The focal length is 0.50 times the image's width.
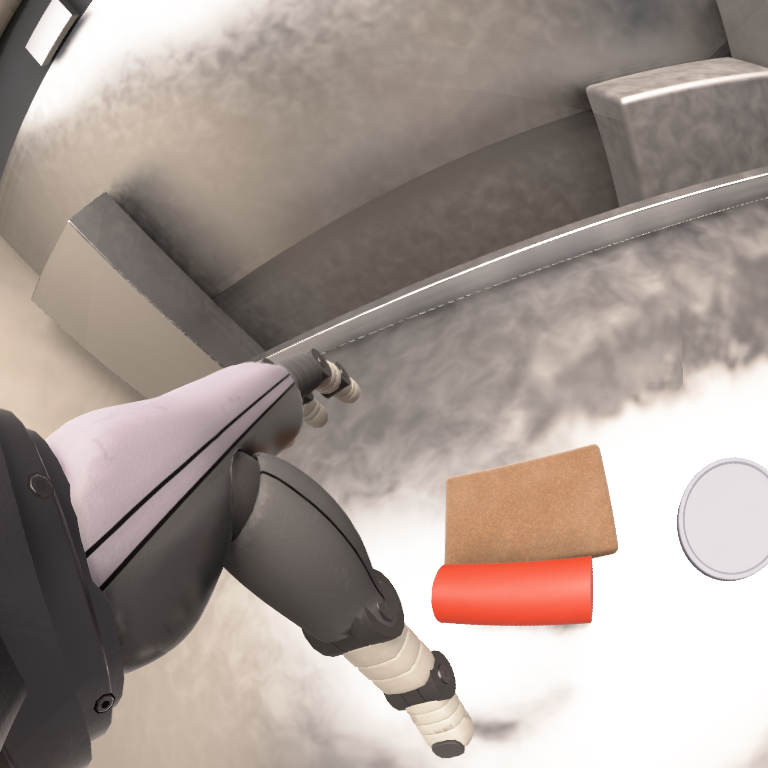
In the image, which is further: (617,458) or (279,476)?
(617,458)

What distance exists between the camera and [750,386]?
27.8 cm

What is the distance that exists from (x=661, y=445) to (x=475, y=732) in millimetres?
338

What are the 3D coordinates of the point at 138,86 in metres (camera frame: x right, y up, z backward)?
(-0.840, 1.018, -0.821)

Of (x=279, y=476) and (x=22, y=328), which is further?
(x=22, y=328)

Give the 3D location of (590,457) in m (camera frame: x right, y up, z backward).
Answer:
(0.211, -0.075, -0.345)

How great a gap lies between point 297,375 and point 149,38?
1.44 m

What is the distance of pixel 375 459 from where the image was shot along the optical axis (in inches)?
20.57

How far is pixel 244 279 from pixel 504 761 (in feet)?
5.69

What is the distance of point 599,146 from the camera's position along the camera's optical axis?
0.98 meters

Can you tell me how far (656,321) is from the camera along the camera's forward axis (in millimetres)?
397

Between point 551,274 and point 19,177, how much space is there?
216.6 centimetres

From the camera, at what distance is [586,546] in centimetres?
29.5

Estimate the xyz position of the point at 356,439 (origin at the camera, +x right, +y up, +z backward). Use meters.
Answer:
(-0.041, -0.083, -0.567)

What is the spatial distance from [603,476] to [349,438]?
36.8 cm

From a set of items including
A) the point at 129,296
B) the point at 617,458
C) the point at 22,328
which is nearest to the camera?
the point at 617,458

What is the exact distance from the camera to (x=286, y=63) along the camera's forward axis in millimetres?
826

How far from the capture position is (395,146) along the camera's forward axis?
103.7cm

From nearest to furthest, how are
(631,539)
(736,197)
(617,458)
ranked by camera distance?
(631,539)
(617,458)
(736,197)

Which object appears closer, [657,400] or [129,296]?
[657,400]

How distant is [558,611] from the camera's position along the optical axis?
244 mm

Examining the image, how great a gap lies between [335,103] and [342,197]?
13.20 inches

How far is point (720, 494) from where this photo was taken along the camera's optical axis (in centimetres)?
24.6
